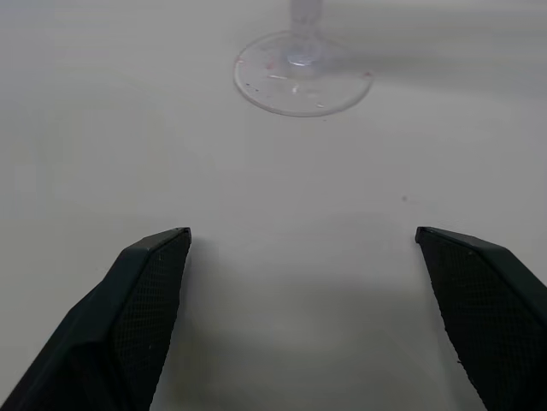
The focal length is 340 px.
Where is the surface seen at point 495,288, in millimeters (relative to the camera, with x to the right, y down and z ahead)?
(45, 16, 67)

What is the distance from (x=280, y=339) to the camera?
91 mm

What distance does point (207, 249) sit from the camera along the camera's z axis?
0.107 meters

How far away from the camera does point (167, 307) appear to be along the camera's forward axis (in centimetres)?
8.0

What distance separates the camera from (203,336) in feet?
0.301

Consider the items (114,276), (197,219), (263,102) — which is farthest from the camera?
(263,102)

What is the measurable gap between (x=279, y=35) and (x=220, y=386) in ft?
0.570

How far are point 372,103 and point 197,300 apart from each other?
115 millimetres

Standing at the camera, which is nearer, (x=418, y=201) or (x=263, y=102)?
(x=418, y=201)

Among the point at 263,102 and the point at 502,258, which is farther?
the point at 263,102

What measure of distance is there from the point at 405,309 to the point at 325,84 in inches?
4.37

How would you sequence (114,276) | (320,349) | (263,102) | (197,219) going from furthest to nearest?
(263,102)
(197,219)
(320,349)
(114,276)

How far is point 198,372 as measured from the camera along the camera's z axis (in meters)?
0.086

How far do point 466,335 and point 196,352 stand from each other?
0.066 m

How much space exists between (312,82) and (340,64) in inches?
0.80

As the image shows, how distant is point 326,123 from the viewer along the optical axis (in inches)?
5.80

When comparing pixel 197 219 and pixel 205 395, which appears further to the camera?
pixel 197 219

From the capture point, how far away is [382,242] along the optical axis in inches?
4.16

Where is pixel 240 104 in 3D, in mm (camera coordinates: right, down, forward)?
(-14, -48, 157)

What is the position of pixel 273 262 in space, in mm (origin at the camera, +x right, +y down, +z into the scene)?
(1, 17, 104)

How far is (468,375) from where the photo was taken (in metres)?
0.074

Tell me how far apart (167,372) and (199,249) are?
3.6 centimetres

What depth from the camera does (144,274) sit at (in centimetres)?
6.9
